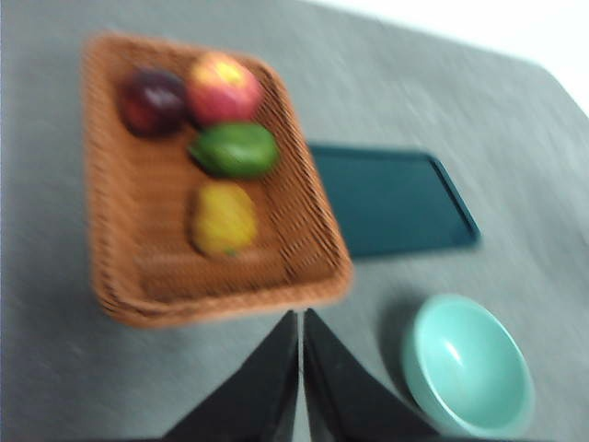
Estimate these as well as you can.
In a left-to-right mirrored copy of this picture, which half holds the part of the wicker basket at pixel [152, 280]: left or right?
right

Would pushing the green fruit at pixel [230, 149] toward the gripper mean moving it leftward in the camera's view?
no

